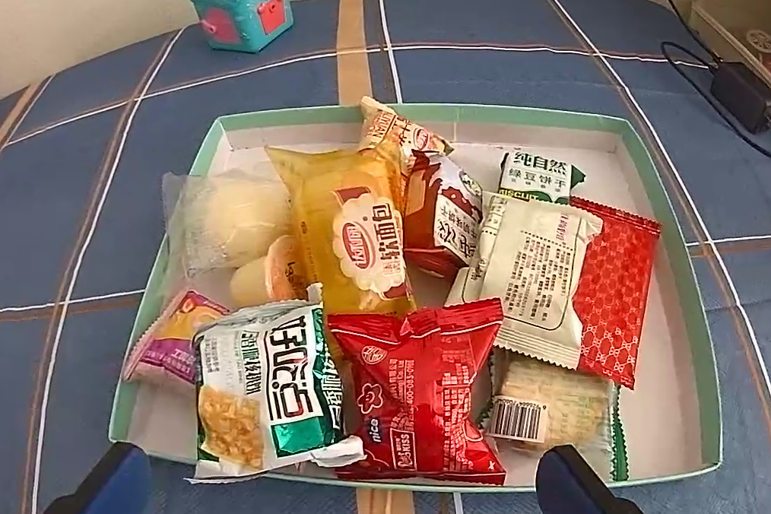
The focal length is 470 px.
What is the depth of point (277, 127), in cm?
31.0
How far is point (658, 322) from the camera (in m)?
0.22
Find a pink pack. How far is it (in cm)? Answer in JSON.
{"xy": [168, 341], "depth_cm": 21.2}
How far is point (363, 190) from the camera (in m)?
0.20
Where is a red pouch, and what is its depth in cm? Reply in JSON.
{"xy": [415, 390], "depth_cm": 16.6}
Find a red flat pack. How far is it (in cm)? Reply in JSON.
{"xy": [617, 283], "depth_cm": 20.6}
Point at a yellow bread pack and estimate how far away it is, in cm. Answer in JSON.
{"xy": [350, 230], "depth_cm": 19.5}
